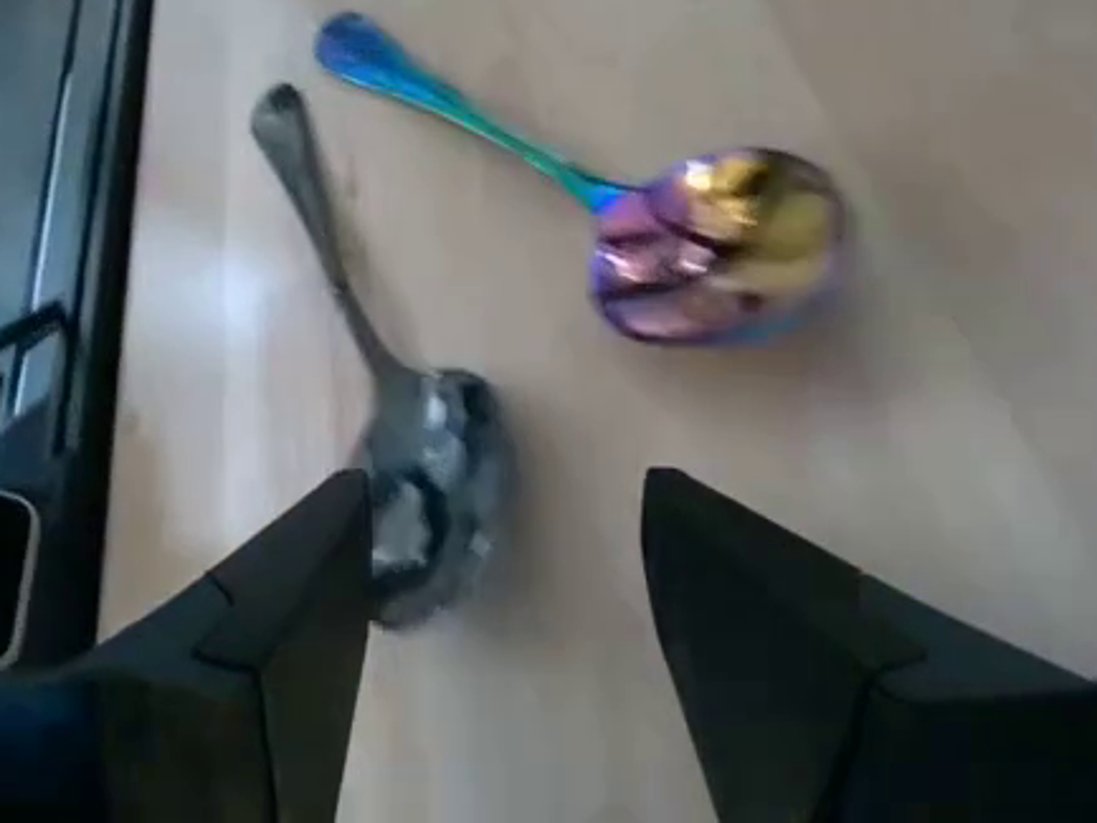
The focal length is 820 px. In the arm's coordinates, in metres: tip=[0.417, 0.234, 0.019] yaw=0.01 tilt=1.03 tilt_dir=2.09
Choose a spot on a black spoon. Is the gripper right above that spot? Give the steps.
Black spoon: pixel (393, 431)
Where the gripper would land: (603, 542)
Gap right in the image: about -0.032 m
Gap up in the image: about 0.022 m
Image right, in the arm's axes = (cos(yaw), sin(yaw)) = (cos(0.01), sin(0.01)) = (1.000, 0.010)
Image up, in the arm's axes = (-sin(yaw), cos(yaw)) = (-0.010, 1.000)
Move = gap right * image right + gap up * image up = -0.032 * (1.000, 0.010) + 0.022 * (-0.010, 1.000) = (-0.032, 0.022) m
Target = tip + move = (0.417, 0.234) + (-0.032, 0.022) = (0.385, 0.256) m
Length of the move = sqrt((-0.032)^2 + 0.022^2) = 0.039 m
Lined up (within 0.02 m)? 0.039 >= 0.02, so no
